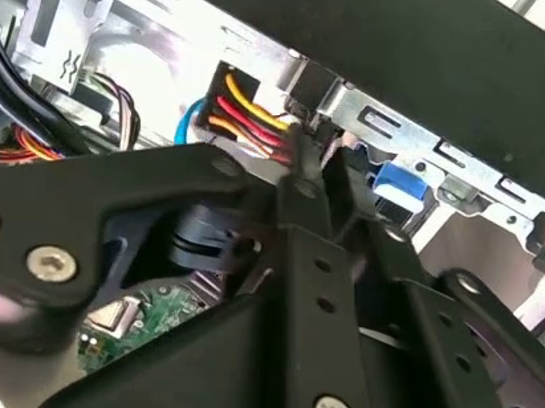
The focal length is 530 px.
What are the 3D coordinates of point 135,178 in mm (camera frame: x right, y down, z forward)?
(-25, -5, 97)

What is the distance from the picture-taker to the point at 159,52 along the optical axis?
314 millimetres

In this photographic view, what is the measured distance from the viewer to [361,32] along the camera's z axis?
13.1 centimetres

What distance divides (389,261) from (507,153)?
52 millimetres

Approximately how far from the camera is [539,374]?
10.0 centimetres

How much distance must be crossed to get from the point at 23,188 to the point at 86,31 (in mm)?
198

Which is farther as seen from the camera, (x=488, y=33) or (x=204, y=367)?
(x=488, y=33)

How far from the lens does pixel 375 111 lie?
144mm

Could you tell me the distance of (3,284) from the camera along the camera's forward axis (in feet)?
0.216

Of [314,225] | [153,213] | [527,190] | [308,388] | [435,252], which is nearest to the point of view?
[308,388]

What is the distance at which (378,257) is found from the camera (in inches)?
4.69

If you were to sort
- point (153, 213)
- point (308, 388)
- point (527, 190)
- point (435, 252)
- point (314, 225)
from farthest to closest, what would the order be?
point (435, 252)
point (527, 190)
point (314, 225)
point (153, 213)
point (308, 388)

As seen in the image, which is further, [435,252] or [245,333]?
[435,252]

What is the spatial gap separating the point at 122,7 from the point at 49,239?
0.867ft

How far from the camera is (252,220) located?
0.366 ft

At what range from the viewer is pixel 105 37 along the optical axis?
314mm

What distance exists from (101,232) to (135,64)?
261 millimetres

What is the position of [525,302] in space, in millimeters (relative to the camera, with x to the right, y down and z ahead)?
(84, 33, 173)

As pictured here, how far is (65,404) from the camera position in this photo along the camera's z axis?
0.060m

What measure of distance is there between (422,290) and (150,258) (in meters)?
0.054

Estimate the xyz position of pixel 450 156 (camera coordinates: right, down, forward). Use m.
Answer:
(0.051, -0.013, 0.149)
